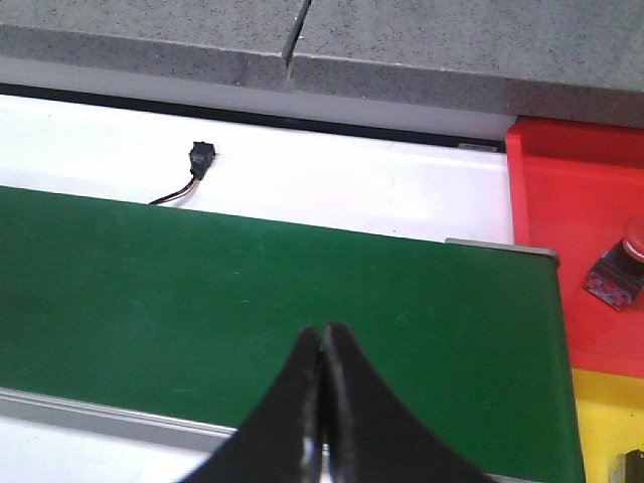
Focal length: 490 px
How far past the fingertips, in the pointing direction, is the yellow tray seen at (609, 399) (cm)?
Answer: 19.0 centimeters
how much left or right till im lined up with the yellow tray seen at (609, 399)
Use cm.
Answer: right: 19.9 centimeters
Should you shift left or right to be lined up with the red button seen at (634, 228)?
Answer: right
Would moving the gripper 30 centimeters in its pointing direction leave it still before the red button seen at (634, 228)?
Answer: no
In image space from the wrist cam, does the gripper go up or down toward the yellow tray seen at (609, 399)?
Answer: down
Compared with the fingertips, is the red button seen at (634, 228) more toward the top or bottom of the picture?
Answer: top
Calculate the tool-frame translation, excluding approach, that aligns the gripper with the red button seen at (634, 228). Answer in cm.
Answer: right: 21.9 centimeters; down: 5.3 centimeters
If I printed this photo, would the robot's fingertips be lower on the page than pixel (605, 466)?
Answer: no
